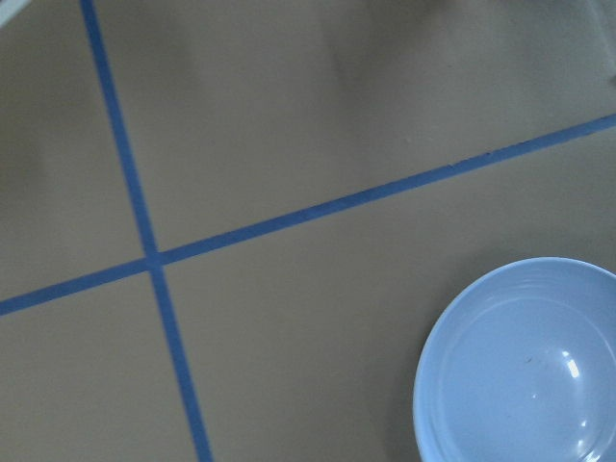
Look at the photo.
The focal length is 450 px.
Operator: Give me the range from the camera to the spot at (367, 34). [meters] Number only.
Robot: 0.356
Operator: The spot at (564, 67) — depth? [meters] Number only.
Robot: 0.365
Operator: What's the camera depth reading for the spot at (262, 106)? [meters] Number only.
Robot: 0.343
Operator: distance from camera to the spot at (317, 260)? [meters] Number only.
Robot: 0.334
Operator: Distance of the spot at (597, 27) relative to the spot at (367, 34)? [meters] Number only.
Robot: 0.195
